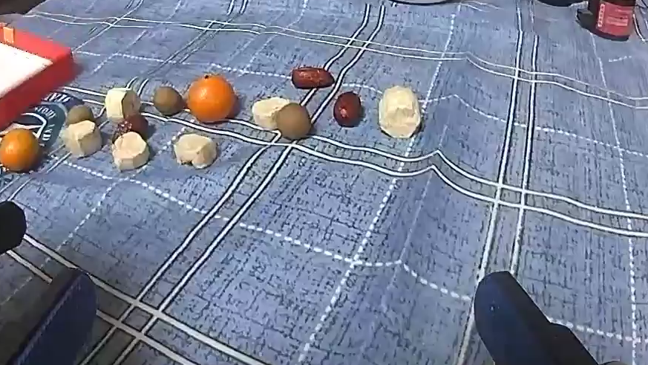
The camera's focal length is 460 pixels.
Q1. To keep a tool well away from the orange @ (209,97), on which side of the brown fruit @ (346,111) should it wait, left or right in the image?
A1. Right

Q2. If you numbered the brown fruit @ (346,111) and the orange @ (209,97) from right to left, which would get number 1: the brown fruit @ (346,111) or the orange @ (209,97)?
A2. The brown fruit

